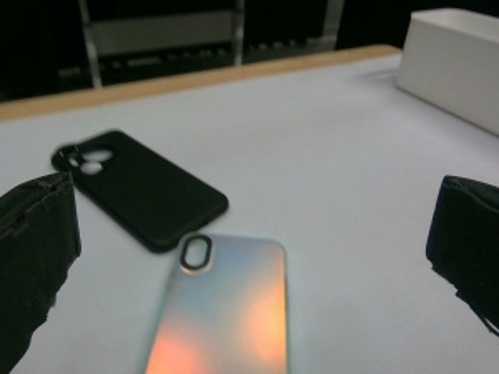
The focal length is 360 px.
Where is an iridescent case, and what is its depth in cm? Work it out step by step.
Location: (220, 333)
Edges: (163, 303), (285, 303)
Apparent span = 285 − 163 = 122 px
Real span ≈ 7.5 cm
Depth = focal length × real span / apparent span = 360 × 7.5 / 122 = 22.1 cm
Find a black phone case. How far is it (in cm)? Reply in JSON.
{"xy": [157, 200], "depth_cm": 28.7}
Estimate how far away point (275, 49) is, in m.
2.578
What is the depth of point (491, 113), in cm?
39.8
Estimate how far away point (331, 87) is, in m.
0.503
